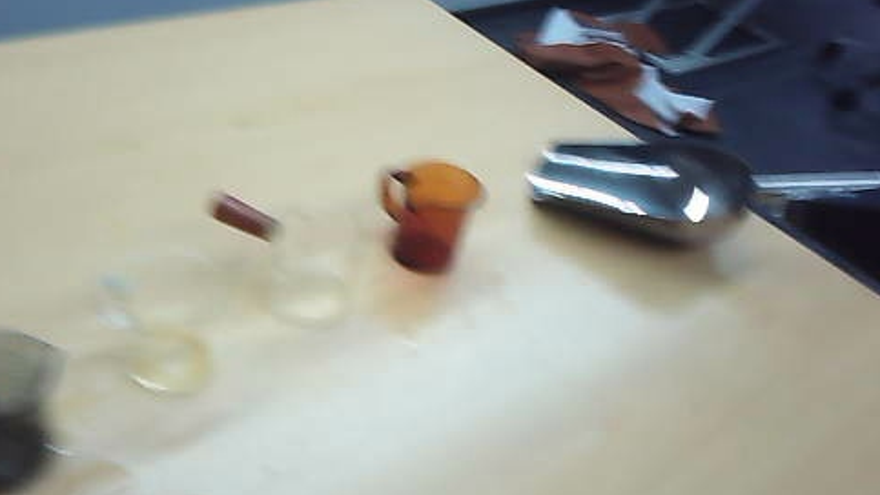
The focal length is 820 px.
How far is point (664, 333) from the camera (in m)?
0.587
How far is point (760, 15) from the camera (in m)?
3.365
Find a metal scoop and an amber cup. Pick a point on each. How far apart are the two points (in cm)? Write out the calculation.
Metal scoop: pixel (653, 190), depth ≈ 66.8 cm
Amber cup: pixel (432, 213), depth ≈ 55.5 cm
Gap across the image ≈ 18.8 cm
Depth gap = 66.8 - 55.5 = 11.3 cm
Straight-line distance = √(gap across the image² + depth gap²) = √(18.8² + 11.3²) = 21.9 cm
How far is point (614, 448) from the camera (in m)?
0.497
